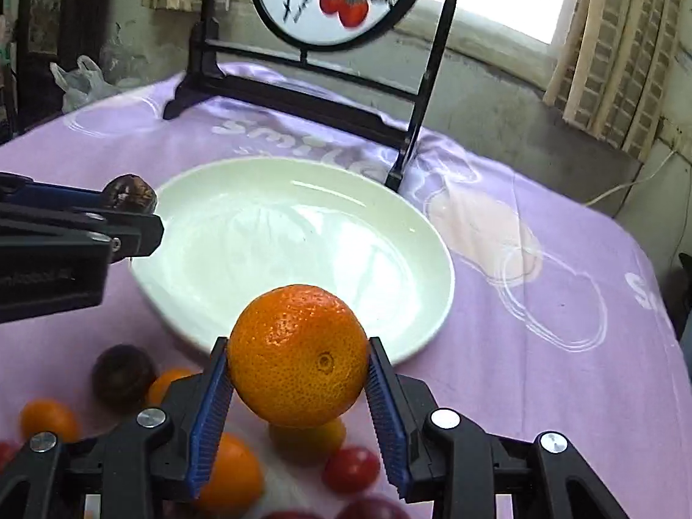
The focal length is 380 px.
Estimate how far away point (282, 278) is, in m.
0.293
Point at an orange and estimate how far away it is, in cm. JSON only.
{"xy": [298, 356], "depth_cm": 9.9}
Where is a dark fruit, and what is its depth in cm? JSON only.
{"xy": [129, 194], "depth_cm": 15.0}
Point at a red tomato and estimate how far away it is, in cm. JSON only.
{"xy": [351, 469], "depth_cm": 17.0}
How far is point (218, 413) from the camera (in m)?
0.094
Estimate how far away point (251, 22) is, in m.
1.059
